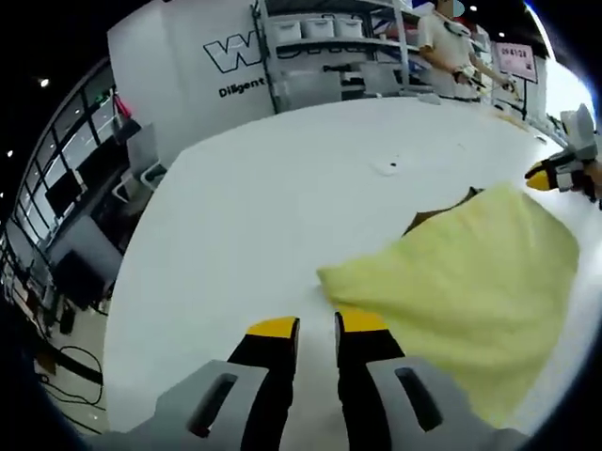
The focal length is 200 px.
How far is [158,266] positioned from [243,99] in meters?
2.32

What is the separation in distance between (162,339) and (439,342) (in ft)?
0.81

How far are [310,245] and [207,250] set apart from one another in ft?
0.41

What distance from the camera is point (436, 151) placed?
1.002 feet

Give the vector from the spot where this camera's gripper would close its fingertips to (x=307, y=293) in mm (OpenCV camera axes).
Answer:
(4, 7, 36)

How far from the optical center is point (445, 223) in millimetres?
175

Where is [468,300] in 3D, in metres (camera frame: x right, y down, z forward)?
(0.137, 0.063, 0.116)

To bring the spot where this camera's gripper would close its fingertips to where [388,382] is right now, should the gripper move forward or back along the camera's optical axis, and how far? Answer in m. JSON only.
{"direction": "back", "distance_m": 0.080}

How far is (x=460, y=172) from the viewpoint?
0.25 meters

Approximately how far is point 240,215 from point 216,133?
225.0 cm

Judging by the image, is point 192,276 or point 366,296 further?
point 192,276

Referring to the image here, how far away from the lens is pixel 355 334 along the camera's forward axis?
0.08 m

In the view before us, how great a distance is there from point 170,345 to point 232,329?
2.94 inches

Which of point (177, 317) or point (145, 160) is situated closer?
point (177, 317)

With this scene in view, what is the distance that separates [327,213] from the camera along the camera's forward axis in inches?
8.95

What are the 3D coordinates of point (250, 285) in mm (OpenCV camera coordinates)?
(-51, 56, 175)

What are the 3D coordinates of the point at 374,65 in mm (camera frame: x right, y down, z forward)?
(772, -1790, 1595)

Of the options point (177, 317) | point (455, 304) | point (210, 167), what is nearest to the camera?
point (455, 304)

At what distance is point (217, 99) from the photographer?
5.824 feet

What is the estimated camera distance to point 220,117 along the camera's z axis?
1916mm

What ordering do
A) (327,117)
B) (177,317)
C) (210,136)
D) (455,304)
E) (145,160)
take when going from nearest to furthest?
(455,304) < (177,317) < (327,117) < (145,160) < (210,136)

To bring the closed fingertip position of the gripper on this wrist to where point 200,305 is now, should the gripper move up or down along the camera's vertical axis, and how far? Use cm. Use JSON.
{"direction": "down", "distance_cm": 2.8}

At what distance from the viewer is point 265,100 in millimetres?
1990

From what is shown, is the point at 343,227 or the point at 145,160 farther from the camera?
the point at 145,160

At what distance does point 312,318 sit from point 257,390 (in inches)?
4.12

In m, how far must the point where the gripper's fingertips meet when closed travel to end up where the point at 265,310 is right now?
0.05

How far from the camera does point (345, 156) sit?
32.6 cm
